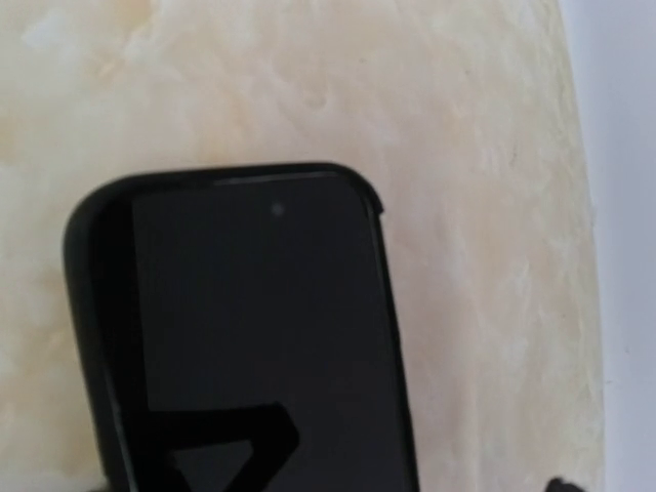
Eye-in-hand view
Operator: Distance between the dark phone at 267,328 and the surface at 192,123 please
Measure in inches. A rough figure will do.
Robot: approx. 2 inches
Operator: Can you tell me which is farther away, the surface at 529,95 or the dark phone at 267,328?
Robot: the surface at 529,95
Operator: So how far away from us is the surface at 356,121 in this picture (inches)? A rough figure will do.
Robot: approx. 6 inches
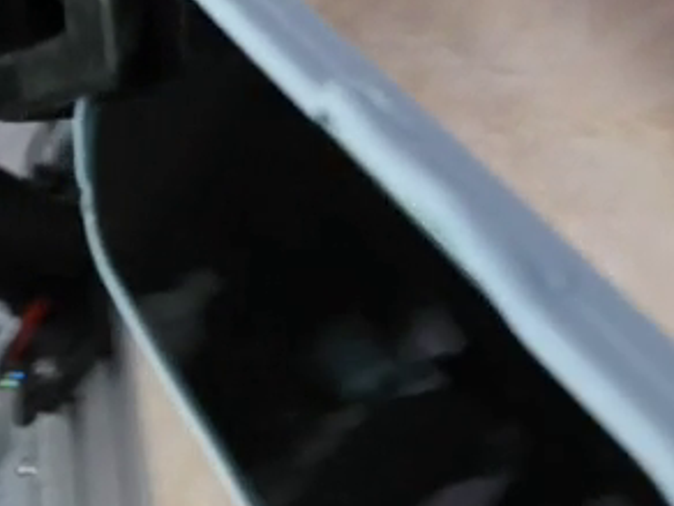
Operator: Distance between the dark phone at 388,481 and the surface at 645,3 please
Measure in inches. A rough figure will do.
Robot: approx. 10 inches
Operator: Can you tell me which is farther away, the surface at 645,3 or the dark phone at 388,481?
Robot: the surface at 645,3
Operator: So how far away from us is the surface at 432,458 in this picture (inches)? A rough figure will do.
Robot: approx. 5 inches
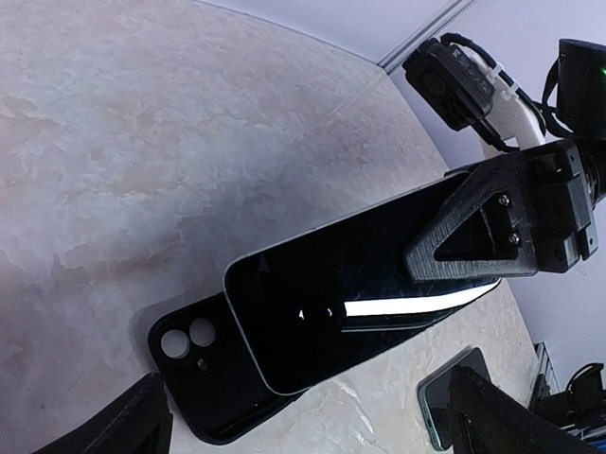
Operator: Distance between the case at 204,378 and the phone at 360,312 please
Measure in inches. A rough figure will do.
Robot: approx. 4 inches
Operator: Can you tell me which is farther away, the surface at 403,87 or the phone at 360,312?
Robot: the surface at 403,87
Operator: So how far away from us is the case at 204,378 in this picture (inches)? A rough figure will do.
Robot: approx. 6 inches
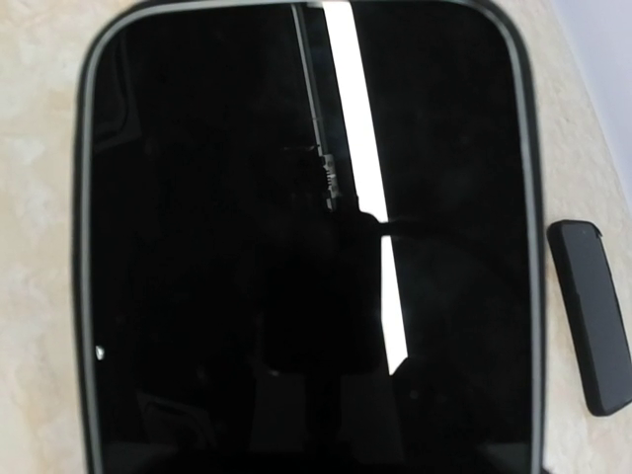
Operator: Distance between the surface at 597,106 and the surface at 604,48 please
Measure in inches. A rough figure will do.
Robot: approx. 3 inches
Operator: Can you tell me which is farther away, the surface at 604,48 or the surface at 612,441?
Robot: the surface at 604,48
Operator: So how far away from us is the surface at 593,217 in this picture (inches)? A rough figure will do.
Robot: approx. 17 inches
